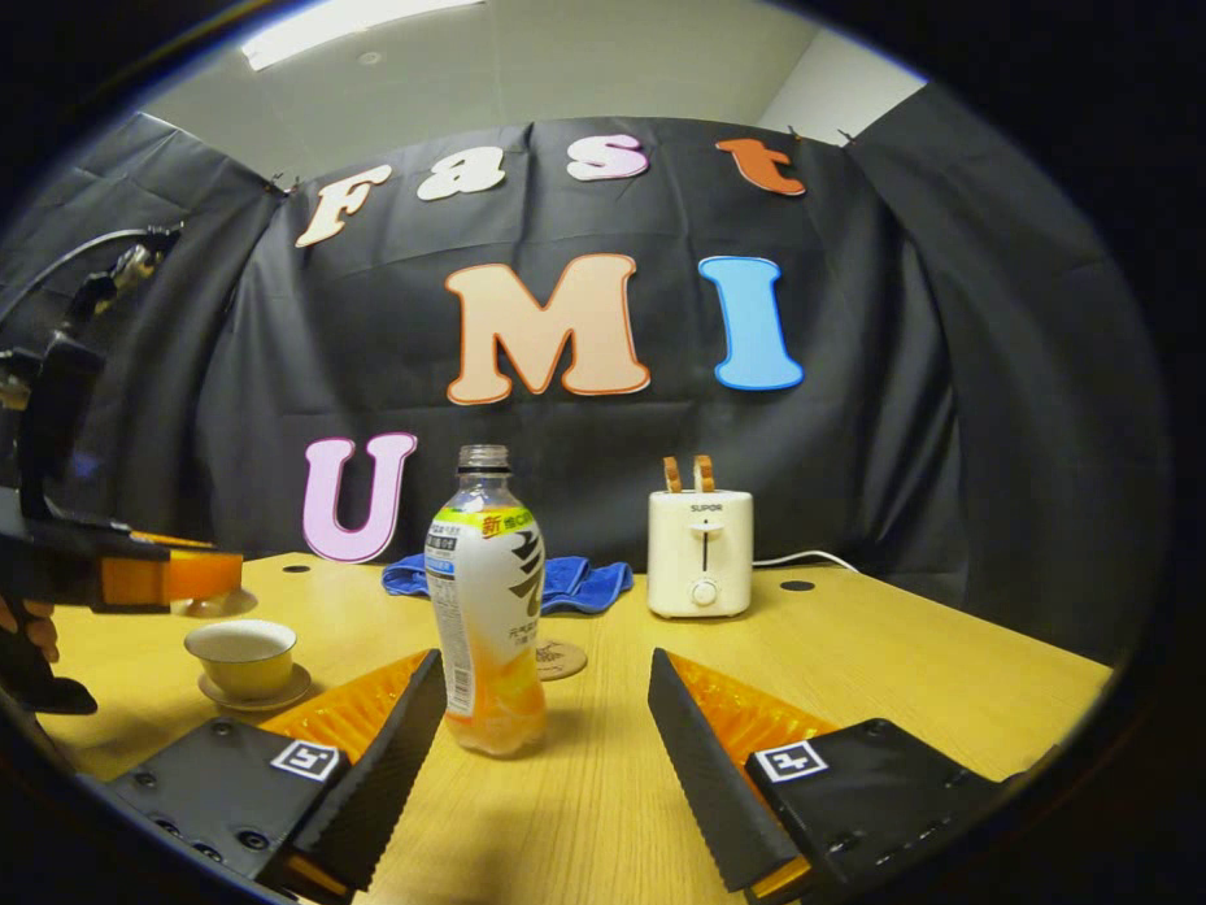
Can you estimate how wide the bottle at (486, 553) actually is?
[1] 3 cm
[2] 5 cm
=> 2
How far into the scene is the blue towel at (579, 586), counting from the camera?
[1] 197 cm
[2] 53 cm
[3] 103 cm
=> 2
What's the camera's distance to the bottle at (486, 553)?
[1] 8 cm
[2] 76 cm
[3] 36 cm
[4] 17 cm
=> 4
